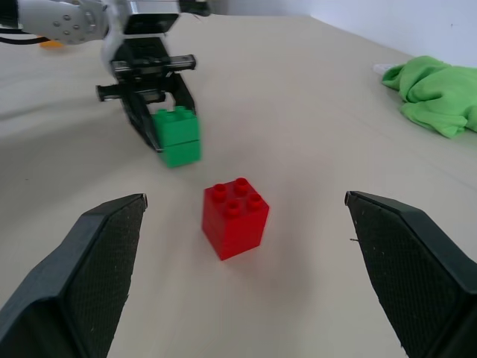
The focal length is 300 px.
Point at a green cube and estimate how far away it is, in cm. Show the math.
Position in the image: (176, 126)
Edges: (156, 129), (198, 121)
Apparent span = √((198 − 156)² + (129 − 121)²) = 43 px
Actual span ≈ 3.5 cm
Distance from the camera = focal length × actual span ÷ apparent span = 300 × 3.5 ÷ 43 = 24.4 cm
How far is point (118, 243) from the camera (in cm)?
7.8
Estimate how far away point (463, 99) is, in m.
0.364
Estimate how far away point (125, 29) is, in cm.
25.7
